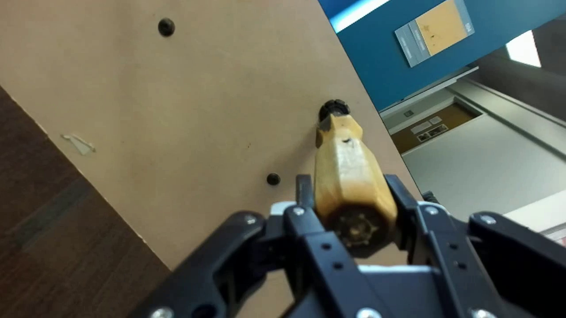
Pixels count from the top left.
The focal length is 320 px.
**Tell me the distance between the spot at x=101, y=68 and the spot at x=488, y=126. (in cm)**
469.1 cm

**What is the distance between the camera and the spot at x=488, y=126? (in cm)**
409.7 cm

**What's the spatial distance between the spot at x=326, y=52 and the spot at x=497, y=179? (in cm)**
375.6 cm

**What depth would a depth sensor at the camera report for the spot at x=497, y=179? (in cm)**
334.2 cm

**For this image, determine the depth of the spot at x=101, y=68. (in cm)**
29.3 cm

**Where along the depth axis is the spot at x=310, y=244, counting from the camera? (in cm)**
9.8 cm

**If I'm looking through this camera, how far away is the spot at x=251, y=25? (in cm)**
26.8 cm

**Q: distance between the spot at x=19, y=236 and the spot at x=251, y=25? (in cm)**
89.2 cm

